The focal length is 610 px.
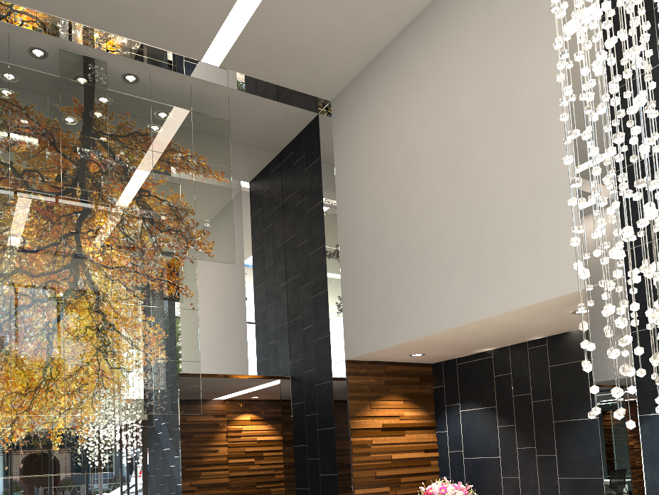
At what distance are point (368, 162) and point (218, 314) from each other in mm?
2615

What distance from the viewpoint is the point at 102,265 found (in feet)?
20.9

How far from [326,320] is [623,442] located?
13.5 ft

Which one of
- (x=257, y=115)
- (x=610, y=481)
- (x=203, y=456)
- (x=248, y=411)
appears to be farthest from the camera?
(x=248, y=411)

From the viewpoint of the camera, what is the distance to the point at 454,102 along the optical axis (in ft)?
19.8

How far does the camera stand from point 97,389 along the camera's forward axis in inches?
233

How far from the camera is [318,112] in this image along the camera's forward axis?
27.0 feet

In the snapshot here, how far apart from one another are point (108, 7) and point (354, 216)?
3048 millimetres

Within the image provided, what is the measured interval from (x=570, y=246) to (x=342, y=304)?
3.11 metres

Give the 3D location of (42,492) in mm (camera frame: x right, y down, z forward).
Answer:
(-3052, 2533, 6120)

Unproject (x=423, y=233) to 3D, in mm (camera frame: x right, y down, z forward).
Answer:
(903, -126, 6132)

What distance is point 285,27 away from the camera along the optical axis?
680cm

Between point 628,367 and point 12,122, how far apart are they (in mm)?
6024

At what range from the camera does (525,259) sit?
4973 millimetres

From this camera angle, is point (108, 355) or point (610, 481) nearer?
point (610, 481)

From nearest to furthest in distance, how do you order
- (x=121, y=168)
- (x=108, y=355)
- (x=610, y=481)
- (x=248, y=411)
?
(x=610, y=481), (x=108, y=355), (x=121, y=168), (x=248, y=411)

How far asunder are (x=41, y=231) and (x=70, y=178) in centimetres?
65

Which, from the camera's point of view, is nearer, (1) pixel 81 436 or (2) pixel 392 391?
(1) pixel 81 436

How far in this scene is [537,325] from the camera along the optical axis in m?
5.62

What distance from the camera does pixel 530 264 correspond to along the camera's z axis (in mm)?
4919

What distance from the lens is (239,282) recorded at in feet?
26.7

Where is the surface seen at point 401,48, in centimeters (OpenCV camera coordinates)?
(73, -194, 690)

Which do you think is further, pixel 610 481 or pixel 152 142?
pixel 152 142
